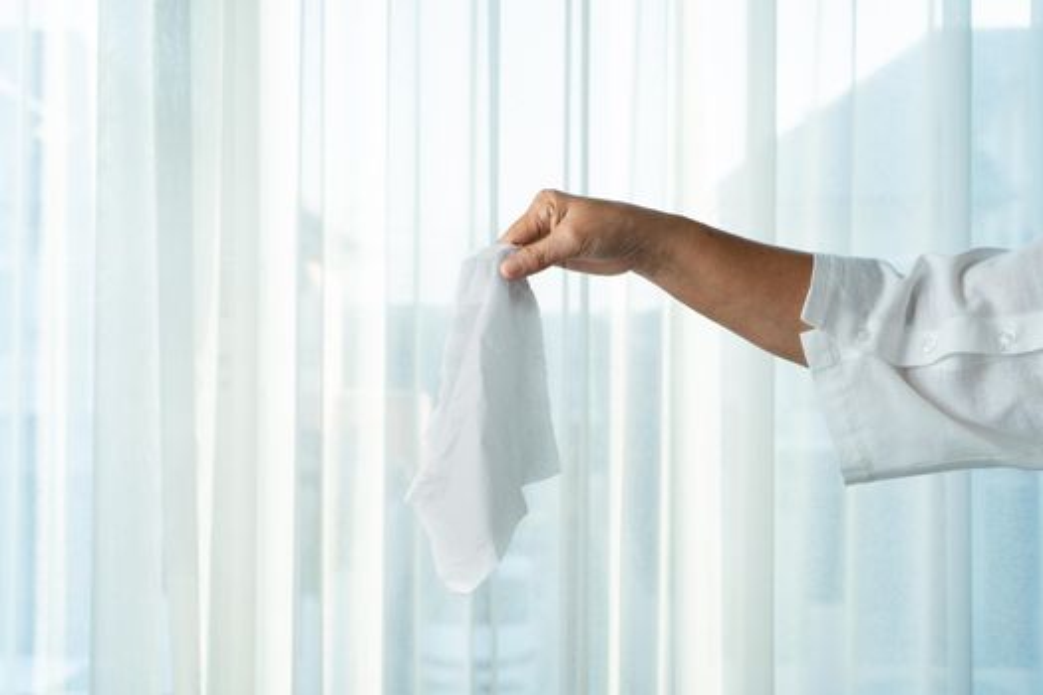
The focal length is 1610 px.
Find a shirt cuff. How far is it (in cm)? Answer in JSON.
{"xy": [833, 374], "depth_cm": 130.0}
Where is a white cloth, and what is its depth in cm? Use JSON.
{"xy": [485, 423], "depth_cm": 135.9}
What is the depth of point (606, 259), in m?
1.35
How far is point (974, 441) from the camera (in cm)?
127.7
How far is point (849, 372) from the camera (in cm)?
129.7
